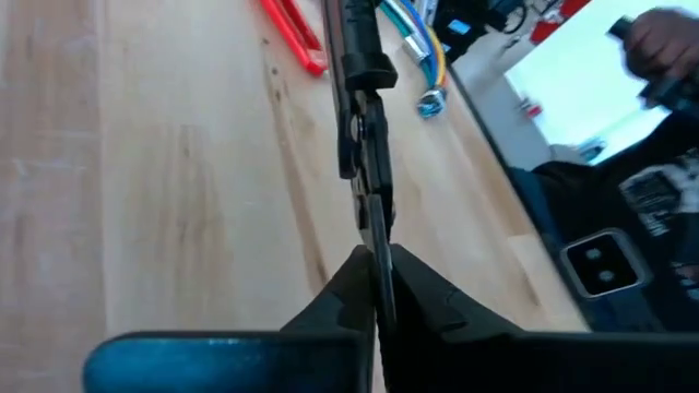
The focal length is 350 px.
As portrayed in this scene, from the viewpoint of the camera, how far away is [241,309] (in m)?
0.138

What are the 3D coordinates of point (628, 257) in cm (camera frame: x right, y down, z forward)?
(20.5, 4.3, 26.0)

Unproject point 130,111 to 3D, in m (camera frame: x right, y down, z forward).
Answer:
(-0.098, -0.039, 0.155)

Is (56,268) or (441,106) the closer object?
(56,268)

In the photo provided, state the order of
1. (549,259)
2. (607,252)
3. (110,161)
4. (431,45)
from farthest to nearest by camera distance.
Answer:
(431,45)
(549,259)
(607,252)
(110,161)

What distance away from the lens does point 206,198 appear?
0.154m

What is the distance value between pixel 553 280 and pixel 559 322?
37 millimetres

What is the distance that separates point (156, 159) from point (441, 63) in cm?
26.5

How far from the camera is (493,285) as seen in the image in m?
0.235

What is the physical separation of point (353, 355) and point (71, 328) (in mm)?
115

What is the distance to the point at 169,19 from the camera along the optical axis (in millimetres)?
197

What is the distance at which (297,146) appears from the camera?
0.201 m

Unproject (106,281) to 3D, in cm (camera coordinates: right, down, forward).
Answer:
(-8.3, 2.8, 11.8)

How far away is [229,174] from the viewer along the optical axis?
166mm

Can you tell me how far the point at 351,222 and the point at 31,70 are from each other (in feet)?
0.502

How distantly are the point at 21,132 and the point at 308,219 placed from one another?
11.6 centimetres

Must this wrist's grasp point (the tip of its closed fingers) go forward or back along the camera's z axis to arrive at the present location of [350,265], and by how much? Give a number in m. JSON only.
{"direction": "back", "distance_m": 0.022}

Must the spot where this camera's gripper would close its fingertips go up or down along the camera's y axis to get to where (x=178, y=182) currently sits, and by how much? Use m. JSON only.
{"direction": "up", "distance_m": 0.026}

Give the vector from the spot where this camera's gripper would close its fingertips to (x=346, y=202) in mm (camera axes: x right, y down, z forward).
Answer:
(-13, -17, 90)

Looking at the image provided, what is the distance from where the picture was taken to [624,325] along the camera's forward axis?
272 mm

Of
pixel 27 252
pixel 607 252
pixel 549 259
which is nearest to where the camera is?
pixel 27 252

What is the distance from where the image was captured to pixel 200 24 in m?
0.208

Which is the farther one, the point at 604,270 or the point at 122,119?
the point at 604,270

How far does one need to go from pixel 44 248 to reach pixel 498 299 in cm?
23.4

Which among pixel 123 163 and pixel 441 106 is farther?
pixel 441 106

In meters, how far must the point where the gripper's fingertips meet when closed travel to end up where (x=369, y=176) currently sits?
0.038

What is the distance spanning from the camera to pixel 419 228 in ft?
0.732
